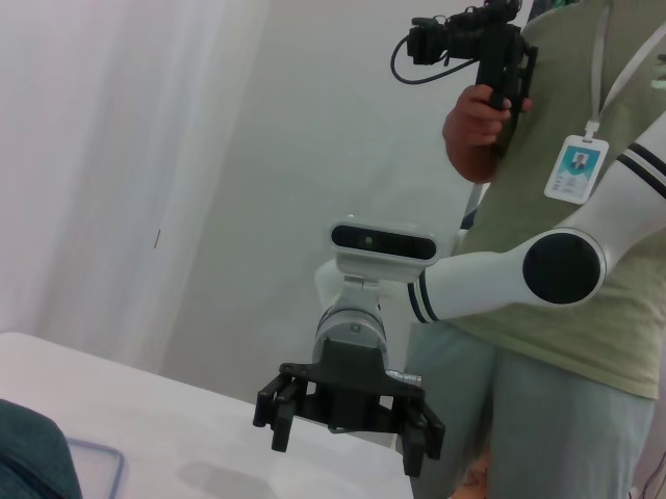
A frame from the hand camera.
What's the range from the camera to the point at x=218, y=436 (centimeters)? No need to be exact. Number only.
76
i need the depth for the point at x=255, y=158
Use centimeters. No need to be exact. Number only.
164
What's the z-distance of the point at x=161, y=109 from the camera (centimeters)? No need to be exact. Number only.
112
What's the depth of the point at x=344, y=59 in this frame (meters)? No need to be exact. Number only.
1.64
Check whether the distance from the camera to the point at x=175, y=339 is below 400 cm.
Yes.
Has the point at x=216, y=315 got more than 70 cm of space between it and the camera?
Yes.
